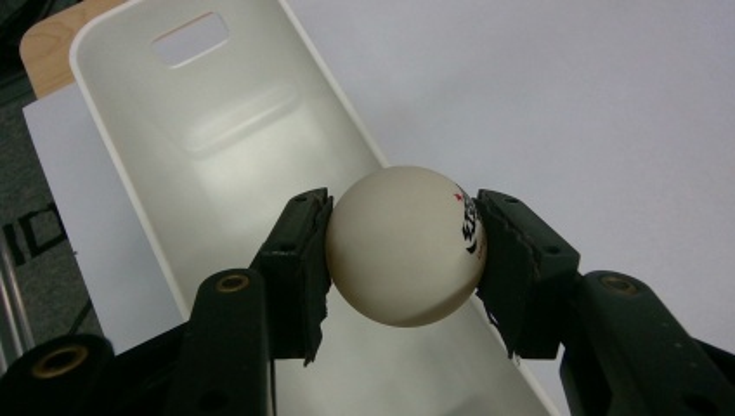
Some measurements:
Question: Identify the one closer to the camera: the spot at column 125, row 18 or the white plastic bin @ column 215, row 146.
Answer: spot at column 125, row 18

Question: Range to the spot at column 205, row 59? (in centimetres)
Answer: 21.9

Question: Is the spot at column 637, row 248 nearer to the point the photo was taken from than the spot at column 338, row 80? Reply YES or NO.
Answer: YES

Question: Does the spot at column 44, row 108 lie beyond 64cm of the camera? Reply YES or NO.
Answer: NO

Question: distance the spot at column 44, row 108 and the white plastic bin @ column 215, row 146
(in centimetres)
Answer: 14.0

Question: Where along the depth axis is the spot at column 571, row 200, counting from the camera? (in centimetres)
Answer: 23.6

